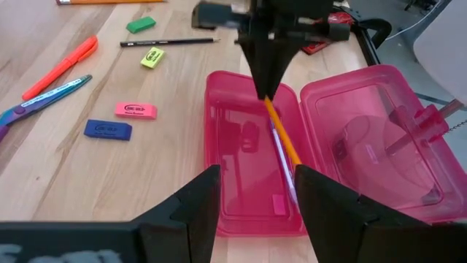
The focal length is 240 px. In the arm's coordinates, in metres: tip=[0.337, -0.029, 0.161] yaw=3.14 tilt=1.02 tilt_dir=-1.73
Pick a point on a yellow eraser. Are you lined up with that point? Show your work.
Yellow eraser: pixel (153, 57)
Spot straight below the gripper: (204, 247)
Error right in the picture ≈ -0.103 m
Error up in the picture ≈ 0.264 m
Picture right, in the arm's axes = (cos(yaw), sin(yaw)) = (cos(3.14), sin(3.14)) = (-1.000, 0.002)
Picture up, in the arm's axes = (-sin(yaw), cos(yaw)) = (-0.002, -1.000)
Move = error right * picture right + error up * picture up = -0.103 * (-1.000, 0.002) + 0.264 * (-0.002, -1.000) = (0.102, -0.264) m
New position = tip + move = (0.337, -0.029) + (0.102, -0.264) = (0.439, -0.293) m
Distance to move = sqrt(0.102^2 + (-0.264)^2) = 0.283 m
Lined up (within 0.02 m)? 0.283 >= 0.02, so no
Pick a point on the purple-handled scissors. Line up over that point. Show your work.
Purple-handled scissors: pixel (30, 107)
Spot straight below the gripper: (204, 247)
Error right in the picture ≈ -0.215 m
Error up in the picture ≈ 0.135 m
Picture right, in the arm's axes = (cos(yaw), sin(yaw)) = (cos(3.14), sin(3.14)) = (-1.000, 0.002)
Picture up, in the arm's axes = (-sin(yaw), cos(yaw)) = (-0.002, -1.000)
Move = error right * picture right + error up * picture up = -0.215 * (-1.000, 0.002) + 0.135 * (-0.002, -1.000) = (0.215, -0.135) m
New position = tip + move = (0.337, -0.029) + (0.215, -0.135) = (0.552, -0.164) m
Distance to move = sqrt(0.215^2 + (-0.135)^2) = 0.254 m
Lined up already (within 0.02 m)? 0.254 >= 0.02, so no
